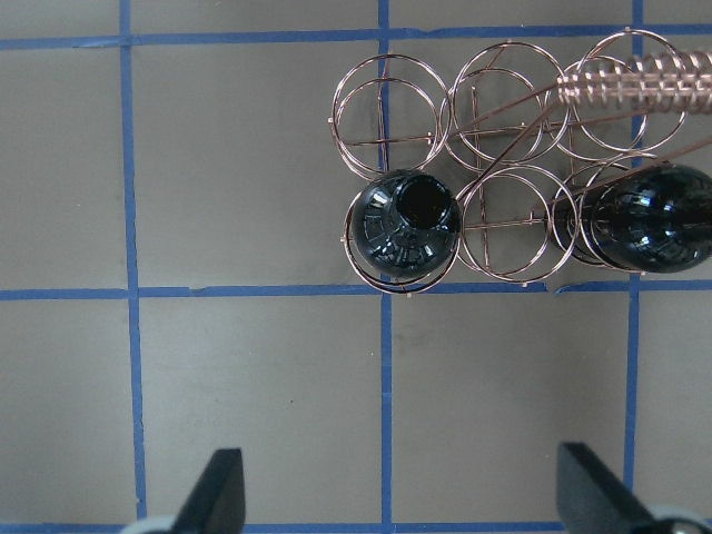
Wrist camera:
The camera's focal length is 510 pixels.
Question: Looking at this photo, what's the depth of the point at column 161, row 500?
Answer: approximately 51.4 cm

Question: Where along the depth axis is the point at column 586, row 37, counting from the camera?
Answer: approximately 47.9 cm

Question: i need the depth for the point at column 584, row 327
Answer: approximately 49.7 cm

